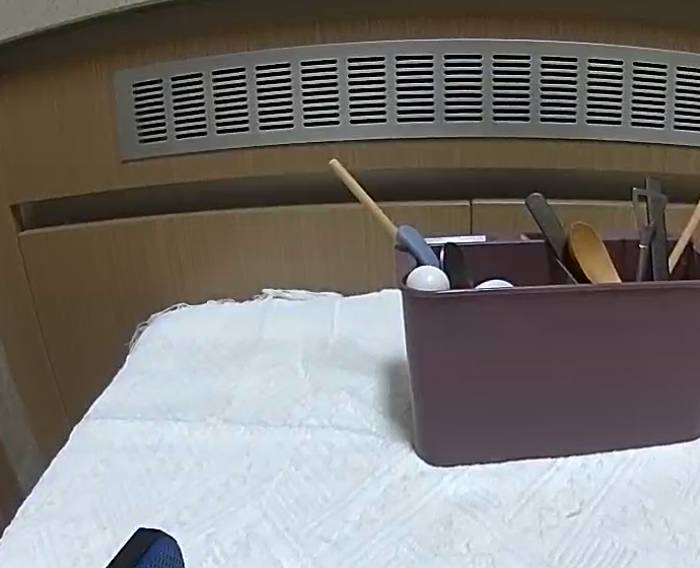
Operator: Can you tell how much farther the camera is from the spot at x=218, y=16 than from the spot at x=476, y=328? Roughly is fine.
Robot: 7 in
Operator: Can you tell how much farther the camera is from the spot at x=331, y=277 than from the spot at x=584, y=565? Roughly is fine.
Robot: 12 in
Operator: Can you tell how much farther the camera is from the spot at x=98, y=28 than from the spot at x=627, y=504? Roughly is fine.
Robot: 8 in
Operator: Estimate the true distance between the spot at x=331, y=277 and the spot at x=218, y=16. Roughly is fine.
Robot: 10 in
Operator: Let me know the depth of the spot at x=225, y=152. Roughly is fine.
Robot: 20 in
